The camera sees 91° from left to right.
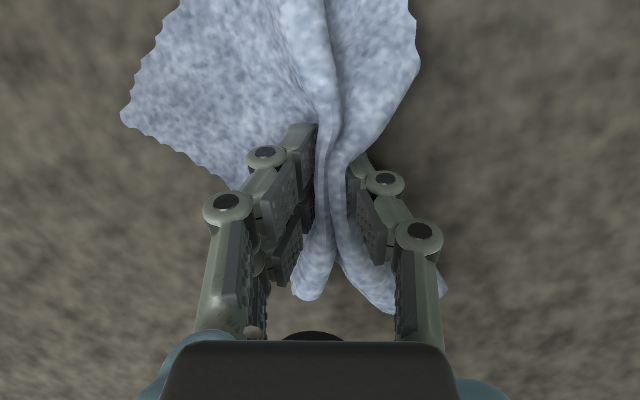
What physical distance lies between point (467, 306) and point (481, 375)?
0.216 feet

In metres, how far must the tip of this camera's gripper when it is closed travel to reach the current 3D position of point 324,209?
0.02

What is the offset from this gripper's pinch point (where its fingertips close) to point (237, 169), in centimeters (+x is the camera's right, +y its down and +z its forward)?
(-4.6, -0.3, 1.3)

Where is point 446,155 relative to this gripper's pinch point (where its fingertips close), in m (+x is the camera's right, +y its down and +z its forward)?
(0.059, -0.010, 0.010)

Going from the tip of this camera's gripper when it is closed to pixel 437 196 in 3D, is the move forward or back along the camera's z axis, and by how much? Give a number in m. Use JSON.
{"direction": "forward", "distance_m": 0.019}

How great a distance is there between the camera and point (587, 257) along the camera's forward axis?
0.18 m

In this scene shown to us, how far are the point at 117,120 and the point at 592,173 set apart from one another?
237 mm

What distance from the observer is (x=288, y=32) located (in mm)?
112

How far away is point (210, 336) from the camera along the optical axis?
0.06 meters

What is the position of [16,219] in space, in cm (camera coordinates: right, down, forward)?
(-17.6, 1.1, 18.2)

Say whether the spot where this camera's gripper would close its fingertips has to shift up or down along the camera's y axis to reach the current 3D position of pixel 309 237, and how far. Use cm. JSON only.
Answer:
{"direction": "down", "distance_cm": 3.1}

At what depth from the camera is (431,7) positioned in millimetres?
129

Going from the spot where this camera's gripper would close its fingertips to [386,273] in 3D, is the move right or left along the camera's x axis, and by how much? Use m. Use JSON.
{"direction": "right", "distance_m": 0.028}

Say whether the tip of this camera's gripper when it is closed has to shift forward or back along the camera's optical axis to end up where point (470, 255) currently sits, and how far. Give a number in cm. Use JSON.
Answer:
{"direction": "forward", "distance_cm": 3.3}

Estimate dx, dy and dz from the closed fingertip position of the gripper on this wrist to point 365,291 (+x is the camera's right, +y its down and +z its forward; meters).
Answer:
(0.019, 0.059, 0.012)

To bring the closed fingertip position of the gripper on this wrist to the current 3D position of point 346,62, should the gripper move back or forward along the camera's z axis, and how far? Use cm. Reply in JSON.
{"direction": "back", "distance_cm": 2.0}

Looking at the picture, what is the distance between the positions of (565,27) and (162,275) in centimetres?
24.1

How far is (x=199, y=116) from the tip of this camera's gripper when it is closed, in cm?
6.6

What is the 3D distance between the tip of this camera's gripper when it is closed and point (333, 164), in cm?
1.8

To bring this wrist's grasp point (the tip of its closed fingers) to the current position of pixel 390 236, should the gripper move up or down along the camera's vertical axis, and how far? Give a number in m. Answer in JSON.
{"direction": "down", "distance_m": 0.025}
